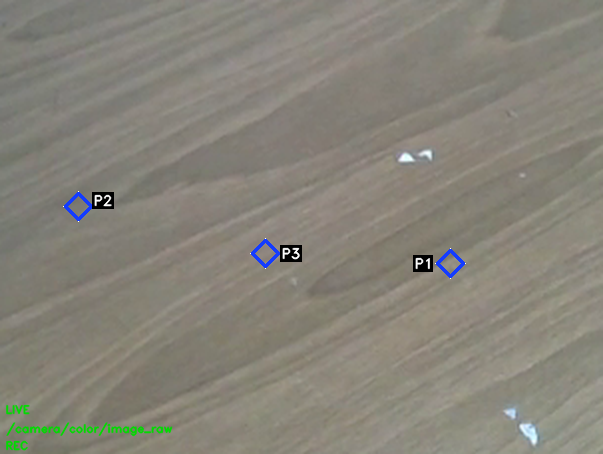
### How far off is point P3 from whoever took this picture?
32.1 centimetres

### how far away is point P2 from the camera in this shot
31.7 centimetres

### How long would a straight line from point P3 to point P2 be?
7.9 centimetres

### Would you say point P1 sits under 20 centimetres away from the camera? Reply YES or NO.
NO

